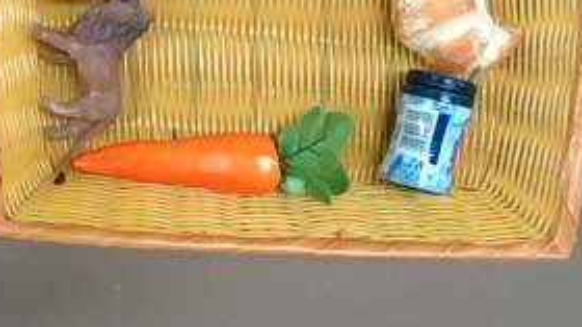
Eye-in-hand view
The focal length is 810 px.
Scanning the picture right to left like Arabic text, which would you reach first, the croissant or the carrot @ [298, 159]?
(A) the croissant (B) the carrot
=> A
If y counts upward from the bottom of the image, does min(y of the carrot, y of the croissant) equal the y of the carrot?
(A) no (B) yes
=> B
If you average the pixel positions of the croissant and the carrot, is the result to the left or right of the croissant?
(A) left (B) right
=> A
